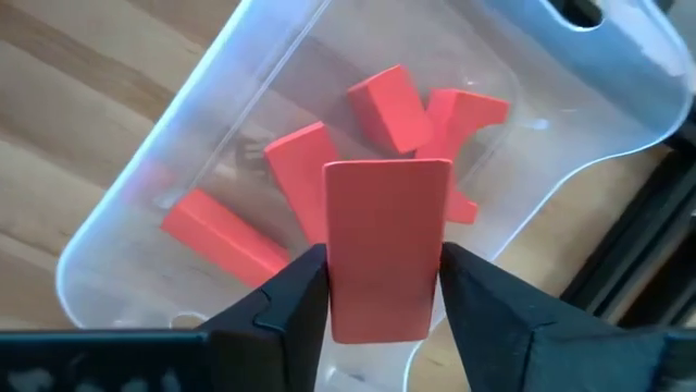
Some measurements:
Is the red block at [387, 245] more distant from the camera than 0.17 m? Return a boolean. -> false
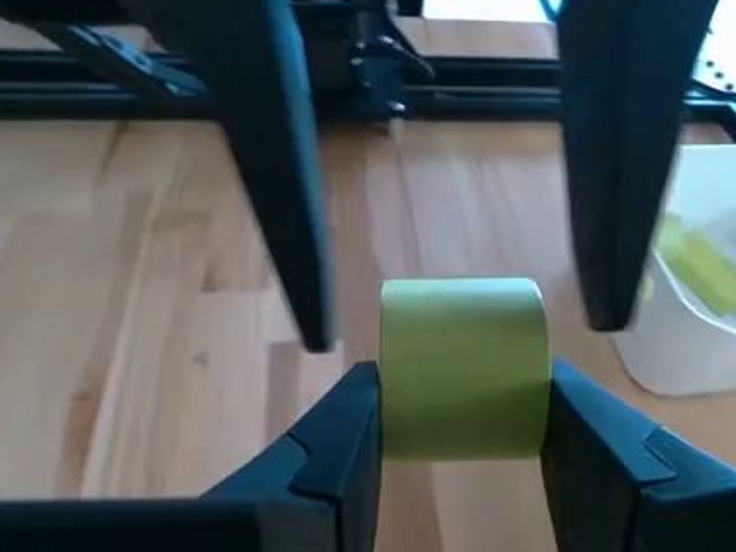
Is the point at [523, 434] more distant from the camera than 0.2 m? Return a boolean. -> false
